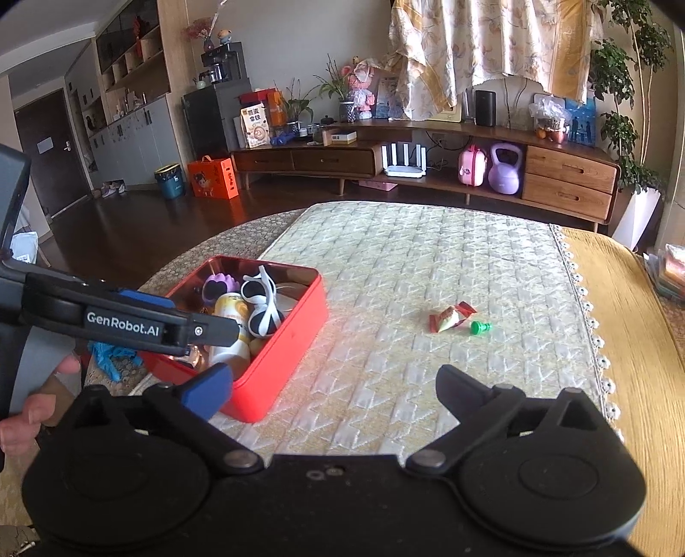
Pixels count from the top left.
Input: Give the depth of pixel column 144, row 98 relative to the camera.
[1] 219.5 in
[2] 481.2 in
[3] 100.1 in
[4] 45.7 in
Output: 3
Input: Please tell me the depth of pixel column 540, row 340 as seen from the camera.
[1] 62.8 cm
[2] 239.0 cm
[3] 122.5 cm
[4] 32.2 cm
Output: 4
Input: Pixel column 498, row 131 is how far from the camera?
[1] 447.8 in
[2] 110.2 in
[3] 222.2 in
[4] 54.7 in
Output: 4
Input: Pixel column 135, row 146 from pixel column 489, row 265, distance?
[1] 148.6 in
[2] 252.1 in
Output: 1
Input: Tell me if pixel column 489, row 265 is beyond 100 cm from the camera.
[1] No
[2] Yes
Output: 1
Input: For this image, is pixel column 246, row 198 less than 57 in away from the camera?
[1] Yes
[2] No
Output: 2
